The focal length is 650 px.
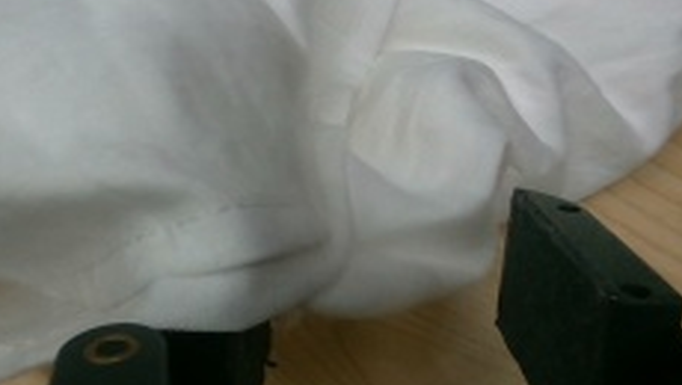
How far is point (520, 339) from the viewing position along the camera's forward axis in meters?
0.097

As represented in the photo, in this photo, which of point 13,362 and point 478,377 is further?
point 478,377

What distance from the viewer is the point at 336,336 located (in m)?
0.166

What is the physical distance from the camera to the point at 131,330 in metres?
0.073

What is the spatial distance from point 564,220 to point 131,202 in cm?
6.2

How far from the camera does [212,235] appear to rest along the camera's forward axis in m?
0.092

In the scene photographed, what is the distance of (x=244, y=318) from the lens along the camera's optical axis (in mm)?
86

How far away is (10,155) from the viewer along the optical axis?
9.1 centimetres

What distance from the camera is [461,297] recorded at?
17.3cm

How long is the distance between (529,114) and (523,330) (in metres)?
0.098

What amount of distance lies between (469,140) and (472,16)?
2.04 inches

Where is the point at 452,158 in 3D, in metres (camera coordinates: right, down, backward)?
(0.026, -0.008, -0.155)

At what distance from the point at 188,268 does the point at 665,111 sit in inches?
6.37

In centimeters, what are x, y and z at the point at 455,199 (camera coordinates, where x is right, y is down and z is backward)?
(2.6, 0.2, -14.8)

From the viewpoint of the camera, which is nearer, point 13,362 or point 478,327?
point 13,362

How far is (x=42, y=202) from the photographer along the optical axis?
91mm

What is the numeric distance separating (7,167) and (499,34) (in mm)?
140

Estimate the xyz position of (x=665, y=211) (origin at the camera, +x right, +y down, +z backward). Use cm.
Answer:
(9.5, 0.6, -19.1)

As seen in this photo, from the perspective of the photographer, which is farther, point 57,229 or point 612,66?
point 612,66

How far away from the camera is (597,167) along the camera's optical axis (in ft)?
0.624
